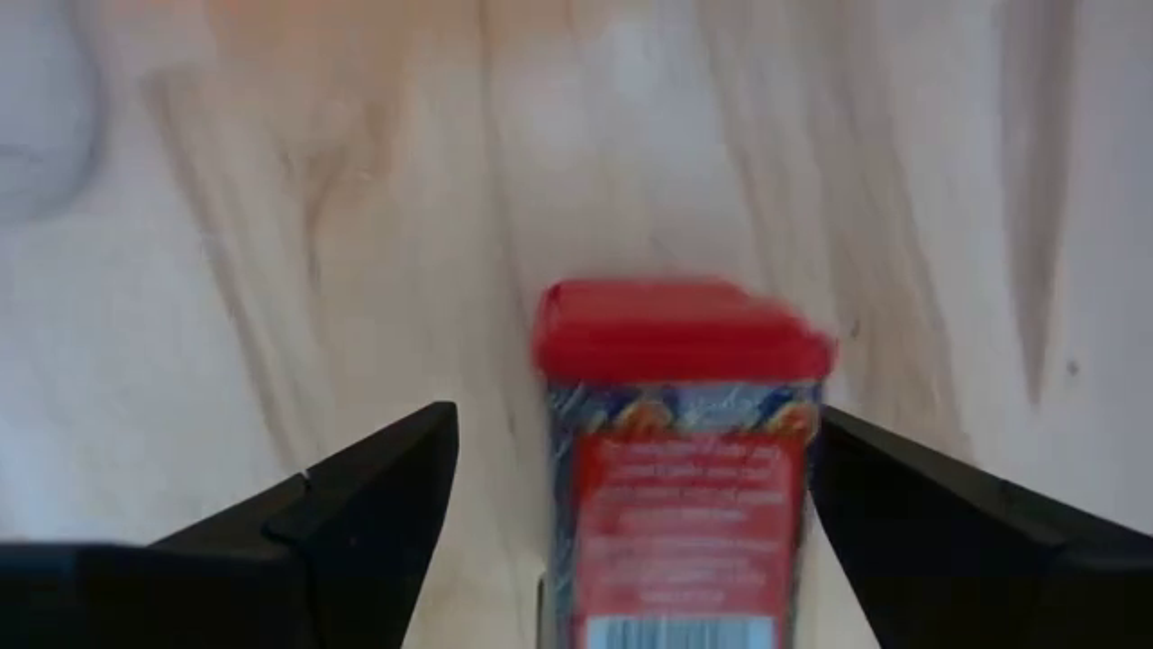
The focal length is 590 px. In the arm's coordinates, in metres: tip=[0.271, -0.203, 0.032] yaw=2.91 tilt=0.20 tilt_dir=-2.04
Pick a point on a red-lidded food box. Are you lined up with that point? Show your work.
Red-lidded food box: at (680, 460)
Spot straight below the gripper: (634, 426)
Offset right in the picture: about 0.004 m
Offset up in the picture: about 0.002 m
Picture right, in the arm's axes = (cos(yaw), sin(yaw)) = (cos(2.91), sin(2.91)) = (-0.973, 0.230)
Picture up, in the arm's axes = (-sin(yaw), cos(yaw)) = (-0.230, -0.973)
Move = offset right * picture right + offset up * picture up = 0.004 * (-0.973, 0.230) + 0.002 * (-0.230, -0.973) = (-0.004, -0.001) m
New position = tip + move = (0.271, -0.203) + (-0.004, -0.001) = (0.267, -0.204) m
Distance to move = sqrt((-0.004)^2 + (-0.001)^2) = 0.004 m
Lined up (within 0.02 m)? 0.004 < 0.02, so yes
